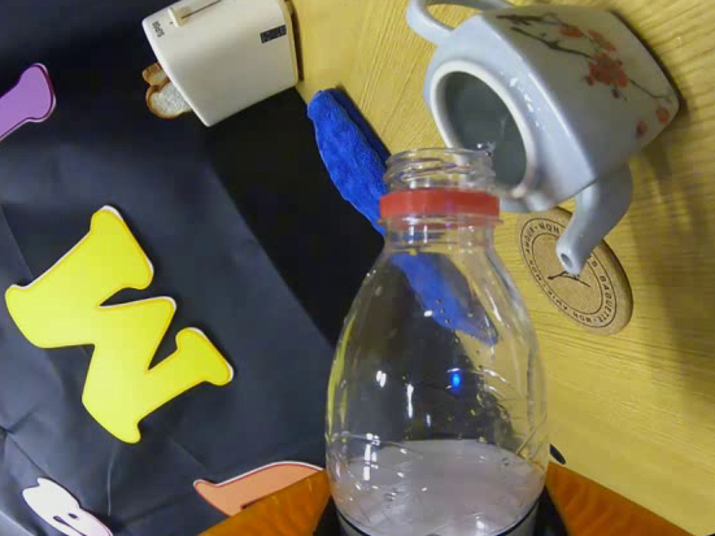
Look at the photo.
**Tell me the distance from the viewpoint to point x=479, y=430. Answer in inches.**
3.0 in

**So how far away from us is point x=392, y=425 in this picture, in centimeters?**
8.0 cm

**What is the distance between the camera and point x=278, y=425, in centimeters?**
61.7 cm

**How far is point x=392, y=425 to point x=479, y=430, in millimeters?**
18 mm

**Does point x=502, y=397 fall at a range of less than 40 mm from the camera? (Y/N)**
N

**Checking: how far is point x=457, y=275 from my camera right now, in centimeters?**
8.4 cm

